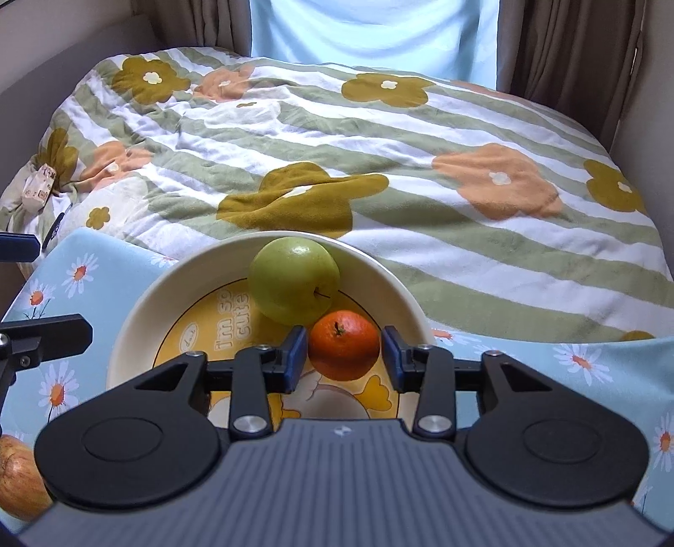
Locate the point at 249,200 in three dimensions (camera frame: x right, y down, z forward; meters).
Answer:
(-0.175, -0.116, 0.577)

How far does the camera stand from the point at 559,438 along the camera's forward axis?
44 mm

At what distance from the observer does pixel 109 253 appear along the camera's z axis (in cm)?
26.0

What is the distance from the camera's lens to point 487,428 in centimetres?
5.3

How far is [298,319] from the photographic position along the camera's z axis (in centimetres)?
18.6

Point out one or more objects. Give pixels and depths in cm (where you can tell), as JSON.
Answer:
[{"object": "reddish apple", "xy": [16, 480]}, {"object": "bowl", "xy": [163, 305], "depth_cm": 19.6}, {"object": "tangerine", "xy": [343, 349], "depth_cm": 13.6}, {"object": "green apple", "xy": [292, 282], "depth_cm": 17.8}, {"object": "flowered quilt", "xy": [421, 168], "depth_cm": 61.9}]

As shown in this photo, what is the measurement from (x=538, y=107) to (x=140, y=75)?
1.453 meters

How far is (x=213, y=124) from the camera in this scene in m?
0.786

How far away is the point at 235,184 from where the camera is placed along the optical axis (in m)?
0.617

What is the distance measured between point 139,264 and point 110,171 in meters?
0.677

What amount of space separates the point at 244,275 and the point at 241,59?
4.236ft

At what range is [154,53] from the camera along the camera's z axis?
932 millimetres

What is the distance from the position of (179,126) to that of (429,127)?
722 millimetres

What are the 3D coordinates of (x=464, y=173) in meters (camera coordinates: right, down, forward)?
(0.252, -0.178, 0.595)

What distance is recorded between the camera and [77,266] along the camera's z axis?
25.1 centimetres

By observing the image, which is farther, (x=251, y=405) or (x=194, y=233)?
(x=194, y=233)

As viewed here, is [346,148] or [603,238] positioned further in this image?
[346,148]

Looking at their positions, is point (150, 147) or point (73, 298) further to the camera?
point (150, 147)
